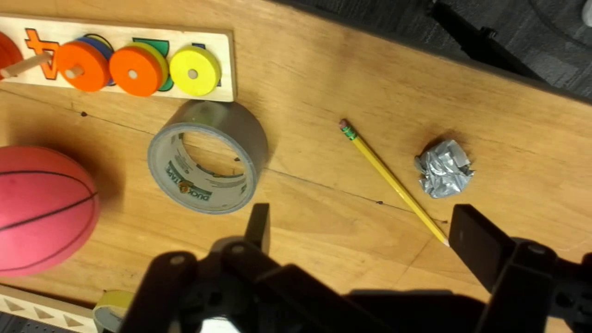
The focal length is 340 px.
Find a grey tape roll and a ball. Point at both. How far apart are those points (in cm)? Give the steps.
Grey tape roll: pixel (208, 157), depth ≈ 32.5 cm
Ball: pixel (44, 210), depth ≈ 27.0 cm
Difference in the image plane ≈ 12.4 cm
Depth difference = 32.5 − 27.0 = 5.5 cm
Distance = √(difference in the image plane² + depth difference²) = √(12.4² + 5.5²) = 13.6 cm
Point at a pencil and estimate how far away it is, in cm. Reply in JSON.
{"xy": [393, 180], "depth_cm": 30.6}
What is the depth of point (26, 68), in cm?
24.6
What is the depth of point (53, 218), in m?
0.277
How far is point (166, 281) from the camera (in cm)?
9.8
